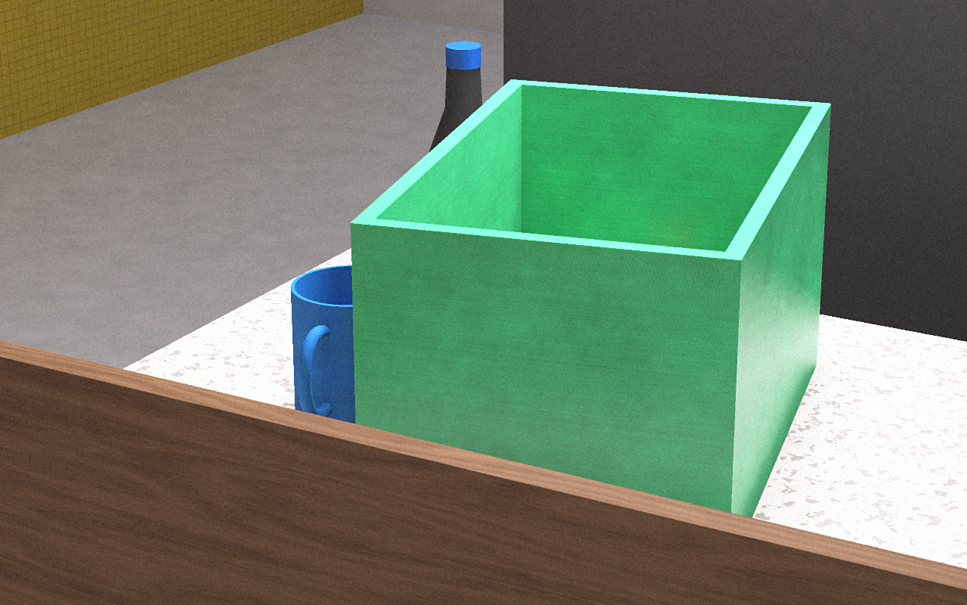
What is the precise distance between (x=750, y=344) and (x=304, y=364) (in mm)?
342

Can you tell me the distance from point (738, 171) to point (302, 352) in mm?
390

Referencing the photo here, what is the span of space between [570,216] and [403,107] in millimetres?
3256

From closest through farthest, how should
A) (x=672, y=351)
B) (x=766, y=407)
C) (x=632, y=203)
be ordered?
1. (x=672, y=351)
2. (x=766, y=407)
3. (x=632, y=203)

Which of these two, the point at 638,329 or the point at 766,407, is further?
the point at 766,407

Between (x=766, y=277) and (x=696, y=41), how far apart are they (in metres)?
0.727

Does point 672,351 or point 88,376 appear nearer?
point 88,376

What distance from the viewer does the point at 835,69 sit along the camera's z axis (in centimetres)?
210.3

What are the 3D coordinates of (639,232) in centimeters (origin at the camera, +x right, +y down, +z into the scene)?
(12.7, -5.7, 178.5)

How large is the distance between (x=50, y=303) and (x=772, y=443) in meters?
2.454

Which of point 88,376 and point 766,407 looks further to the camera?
point 766,407

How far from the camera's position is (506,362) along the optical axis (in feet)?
4.747

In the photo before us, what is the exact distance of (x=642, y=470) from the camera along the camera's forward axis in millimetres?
1445

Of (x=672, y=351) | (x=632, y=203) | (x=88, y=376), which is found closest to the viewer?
(x=88, y=376)

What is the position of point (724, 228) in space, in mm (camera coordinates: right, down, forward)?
(194, -59, 1762)

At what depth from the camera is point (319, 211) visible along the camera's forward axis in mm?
4319

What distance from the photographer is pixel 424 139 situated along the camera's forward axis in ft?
15.689

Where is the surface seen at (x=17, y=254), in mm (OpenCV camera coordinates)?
(-866, -89, 4085)

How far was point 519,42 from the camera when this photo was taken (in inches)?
89.38

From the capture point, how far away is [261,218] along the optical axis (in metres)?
4.280

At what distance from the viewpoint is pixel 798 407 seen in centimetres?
171.0

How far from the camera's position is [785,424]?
5.400ft

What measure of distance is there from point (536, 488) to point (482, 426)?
0.368 m
